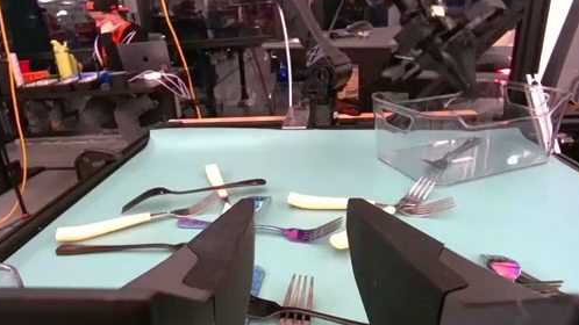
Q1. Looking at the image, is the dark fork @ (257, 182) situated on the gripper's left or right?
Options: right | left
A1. left

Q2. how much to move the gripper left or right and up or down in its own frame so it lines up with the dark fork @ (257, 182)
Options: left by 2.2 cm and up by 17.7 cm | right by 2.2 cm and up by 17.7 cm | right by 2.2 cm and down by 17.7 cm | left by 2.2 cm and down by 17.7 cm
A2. left by 2.2 cm and down by 17.7 cm

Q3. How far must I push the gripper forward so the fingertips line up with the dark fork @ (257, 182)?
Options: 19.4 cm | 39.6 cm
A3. 39.6 cm

